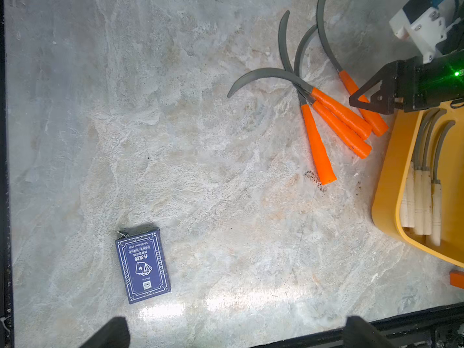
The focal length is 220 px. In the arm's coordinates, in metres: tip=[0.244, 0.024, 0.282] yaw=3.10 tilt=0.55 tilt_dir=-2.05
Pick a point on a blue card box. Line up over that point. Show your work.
Blue card box: at (143, 266)
Where the gripper would land: (193, 236)
Offset right in the picture ~ -0.076 m
Offset up in the picture ~ -0.035 m
Picture right, in the arm's axes = (cos(yaw), sin(yaw)) = (cos(3.10), sin(3.10)) = (-0.999, 0.042)
Picture up, in the arm's axes = (-sin(yaw), cos(yaw)) = (-0.042, -0.999)
Move = offset right * picture right + offset up * picture up = -0.076 * (-0.999, 0.042) + (-0.035) * (-0.042, -0.999) = (0.077, 0.032) m
Goal = tip + move = (0.244, 0.024) + (0.077, 0.032) = (0.321, 0.056) m
Distance to move = sqrt(0.077**2 + 0.032**2) = 0.083 m
Lined up before moving (within 0.02 m)? 0.083 >= 0.02, so no
